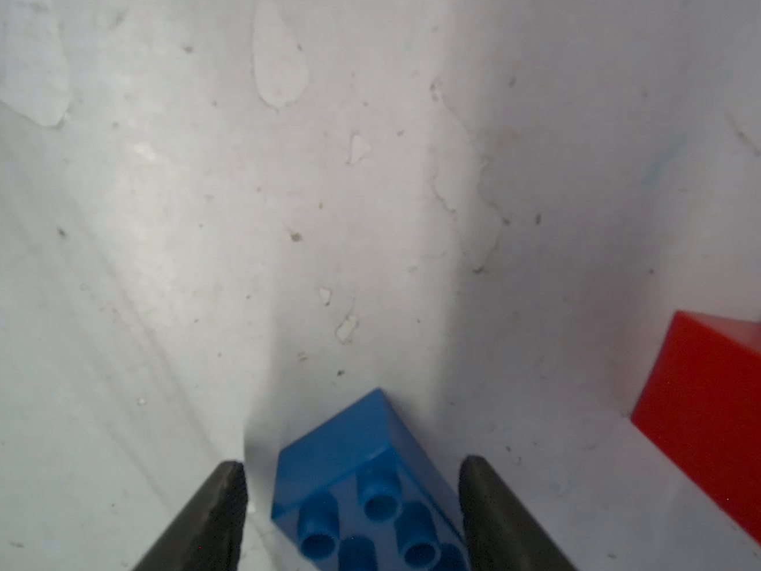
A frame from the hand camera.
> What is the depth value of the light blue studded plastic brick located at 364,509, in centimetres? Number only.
8
